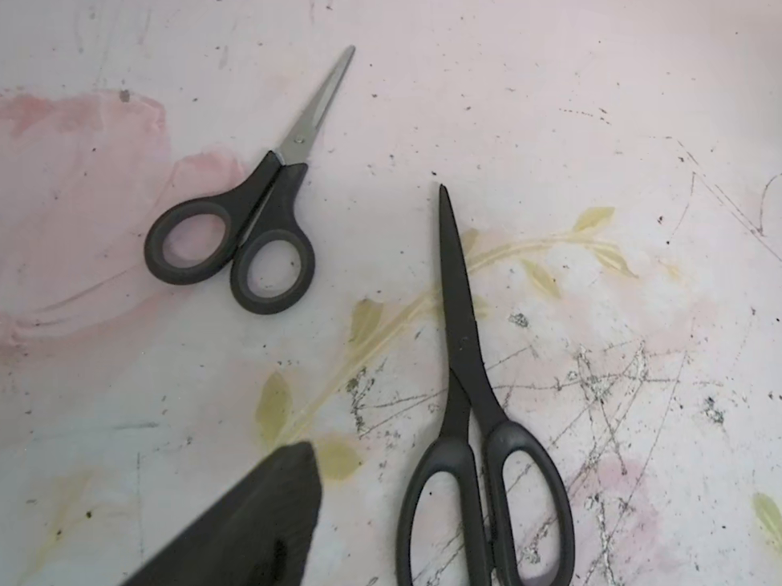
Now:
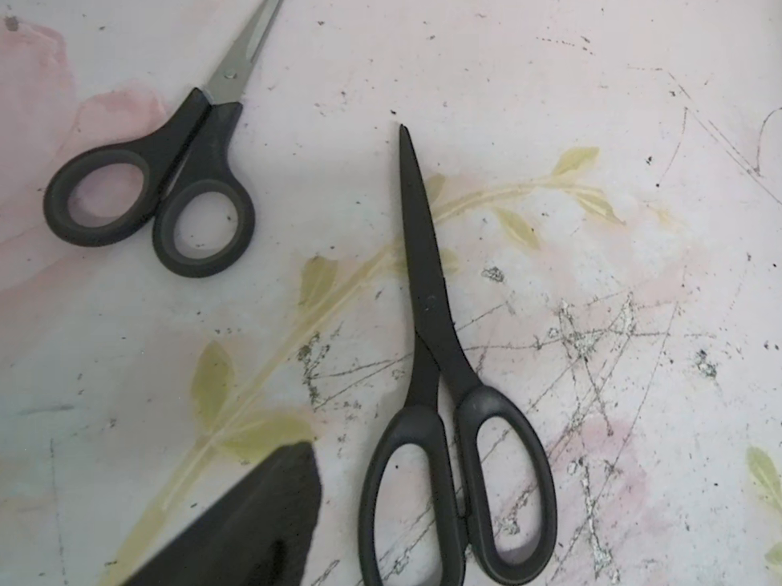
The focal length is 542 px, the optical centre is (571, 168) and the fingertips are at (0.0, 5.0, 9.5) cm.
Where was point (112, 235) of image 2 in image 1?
[197, 275]
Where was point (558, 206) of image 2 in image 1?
[578, 259]
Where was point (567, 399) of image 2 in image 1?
[584, 438]
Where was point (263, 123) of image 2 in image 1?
[324, 181]
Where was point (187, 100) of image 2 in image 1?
[262, 161]
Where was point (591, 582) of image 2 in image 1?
out of view
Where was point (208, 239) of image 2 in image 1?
[275, 281]
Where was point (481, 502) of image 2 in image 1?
[505, 530]
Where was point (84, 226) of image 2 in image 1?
[175, 267]
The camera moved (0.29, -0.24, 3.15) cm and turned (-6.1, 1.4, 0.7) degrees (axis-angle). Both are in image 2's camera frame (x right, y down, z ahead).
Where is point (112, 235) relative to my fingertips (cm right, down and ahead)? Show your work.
Match in image 1: (197, 275)
Lens distortion: small
Without the rotation = (197, 275) rotated by (6.1, -1.4, -0.7) degrees = (184, 222)
Disparity in x = 184 − 112 = 72 px
Pixels from centre = 184 − 571 = -387 px
Depth = (focal length × move right − pixels from centre × move ahead) / disparity = (542 × 0.29 − (-387) × 3.15) / 72 = (157.18 − (-1219.05)) / 72 = 1376.23 / 72 = 19.1 cm
Right of the camera ≈ -16.2 cm
Down from the camera ≈ 2.2 cm
Offset = (right, down, depth) − fingertips = (-16.2, 2.2, 19.1) − (0.0, 5.0, 9.5) = (-16.2, -2.8, 9.6) cm
Between the fingers? no
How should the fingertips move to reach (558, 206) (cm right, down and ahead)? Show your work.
Match in image 1: (578, 259)
Lens distortion: small
Without the rotation = (578, 259) rotated by (6.1, -1.4, -0.7) degrees = (565, 200)
Disparity in x = 565 − 558 = 7 px, too small to triangulate
Depth by eye ≈ 26.3 cm
Right of the camera = (x − centre x) × depth / focal length = (558 − 571) × 26.3 / 542 = -0.6 cm
Down from the camera = (y − centre y) × depth / focal length = (206 − 168) × 26.3 / 542 = 1.8 cm
Offset = (right, down, depth) − fingertips = (-0.6, 1.8, 26.3) − (0.0, 5.0, 9.5) = (-0.6, -3.2, 16.8) cm
Between the fingers? no
